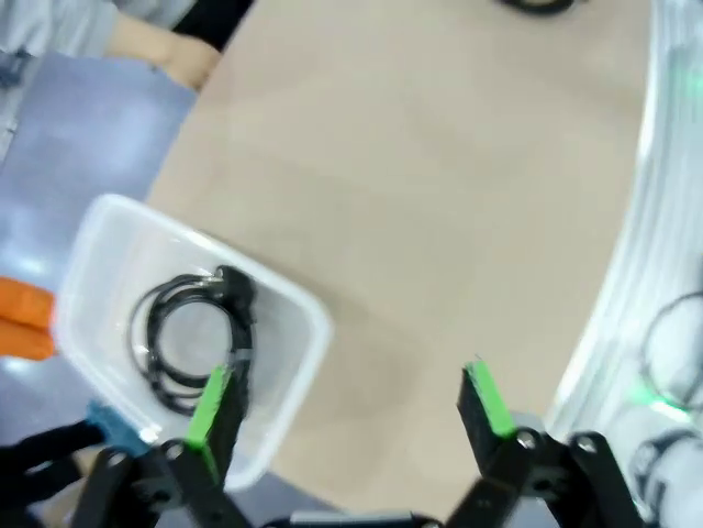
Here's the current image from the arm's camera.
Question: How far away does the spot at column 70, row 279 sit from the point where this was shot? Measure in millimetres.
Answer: Around 409 mm.

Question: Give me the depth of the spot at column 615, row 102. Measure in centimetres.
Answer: Around 39.5 cm.

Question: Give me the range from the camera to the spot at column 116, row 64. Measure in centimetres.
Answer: Around 173.7 cm.

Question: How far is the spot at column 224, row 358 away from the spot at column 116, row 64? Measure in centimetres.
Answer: Around 212.1 cm.

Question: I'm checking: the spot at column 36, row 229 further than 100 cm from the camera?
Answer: Yes.

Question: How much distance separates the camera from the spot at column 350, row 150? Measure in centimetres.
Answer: Around 46.2 cm.

